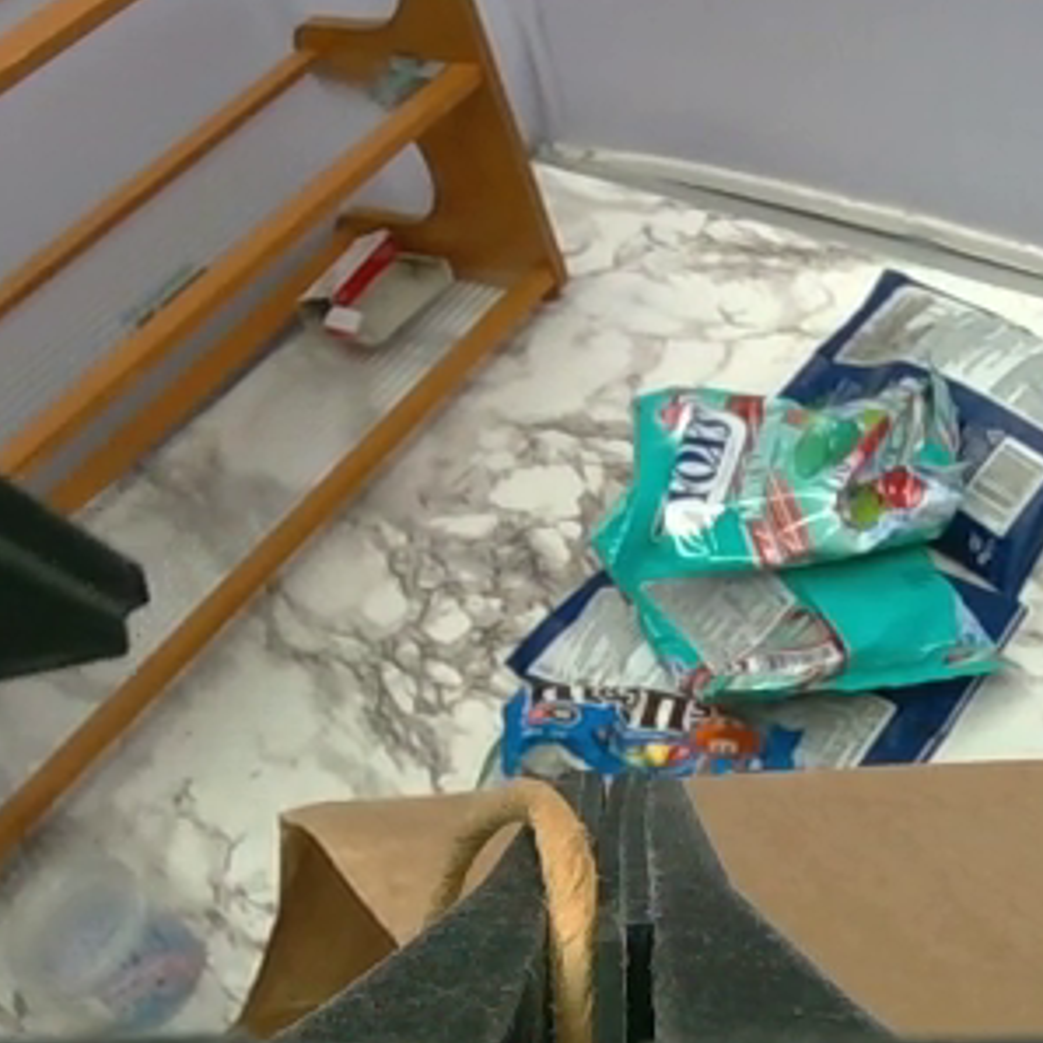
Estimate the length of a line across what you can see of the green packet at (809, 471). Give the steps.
Real span: about 14.2 cm
Edge pixels: (633, 487), (960, 458)
Apparent span = sqrt((960 - 633)^2 + (487 - 458)^2) = 328 px
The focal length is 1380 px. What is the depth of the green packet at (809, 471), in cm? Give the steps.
Distance from the camera = focal length * real span / apparent span = 1380 * 14.2 / 328 = 59.7 cm
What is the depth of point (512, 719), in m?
0.570
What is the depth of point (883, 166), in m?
0.823
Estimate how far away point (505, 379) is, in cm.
81.5
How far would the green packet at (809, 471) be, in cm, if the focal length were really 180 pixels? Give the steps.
Distance from the camera = focal length * real span / apparent span = 180 * 14.2 / 328 = 7.8 cm
